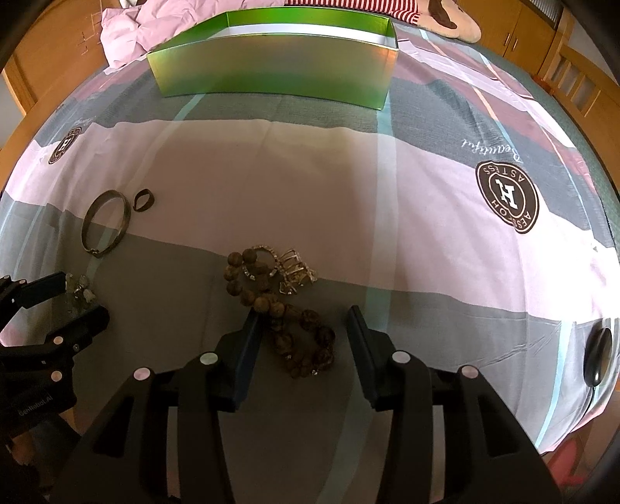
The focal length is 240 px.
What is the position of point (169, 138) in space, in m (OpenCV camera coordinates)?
(-0.132, -0.110, 0.184)

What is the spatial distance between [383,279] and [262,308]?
0.231 ft

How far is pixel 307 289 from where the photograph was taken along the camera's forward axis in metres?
0.13

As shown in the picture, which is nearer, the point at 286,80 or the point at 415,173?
the point at 415,173

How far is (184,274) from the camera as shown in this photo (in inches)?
5.23

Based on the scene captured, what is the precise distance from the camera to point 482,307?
0.414ft

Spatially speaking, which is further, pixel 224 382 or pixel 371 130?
pixel 371 130

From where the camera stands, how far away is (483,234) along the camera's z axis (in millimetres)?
148

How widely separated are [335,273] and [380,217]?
0.05m

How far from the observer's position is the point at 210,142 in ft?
0.58

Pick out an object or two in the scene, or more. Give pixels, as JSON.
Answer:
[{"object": "brown wooden bead bracelet", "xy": [286, 306]}, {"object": "crumpled pink duvet", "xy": [128, 23]}]

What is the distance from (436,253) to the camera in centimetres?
14.1

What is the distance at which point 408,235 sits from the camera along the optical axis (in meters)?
0.15

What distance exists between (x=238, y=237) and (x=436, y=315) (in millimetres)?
131

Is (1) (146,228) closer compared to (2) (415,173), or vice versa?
(1) (146,228)

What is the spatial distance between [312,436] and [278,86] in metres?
0.28

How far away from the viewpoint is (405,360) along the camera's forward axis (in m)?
0.07

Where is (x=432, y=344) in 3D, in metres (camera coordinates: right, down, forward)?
(0.074, 0.054, 0.118)
